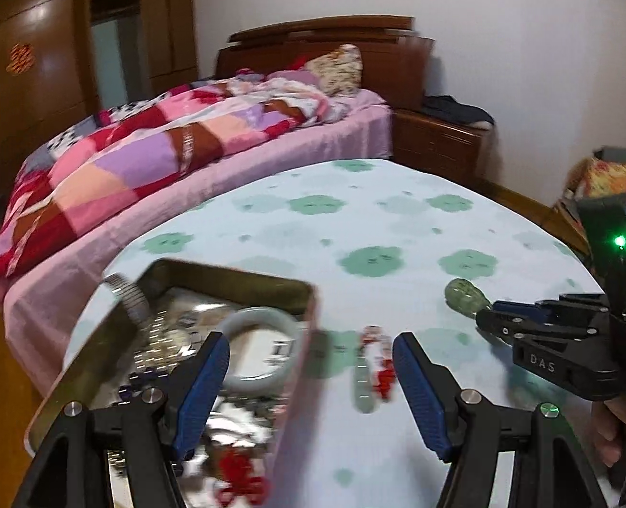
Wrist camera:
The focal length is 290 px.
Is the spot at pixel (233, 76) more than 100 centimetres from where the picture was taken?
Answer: Yes
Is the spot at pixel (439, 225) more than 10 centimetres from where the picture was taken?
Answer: Yes
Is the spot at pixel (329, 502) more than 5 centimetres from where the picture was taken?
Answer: Yes
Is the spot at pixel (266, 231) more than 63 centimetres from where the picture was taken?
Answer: No
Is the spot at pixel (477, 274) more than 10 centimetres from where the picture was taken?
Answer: Yes
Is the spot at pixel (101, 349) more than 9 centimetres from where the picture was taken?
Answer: Yes
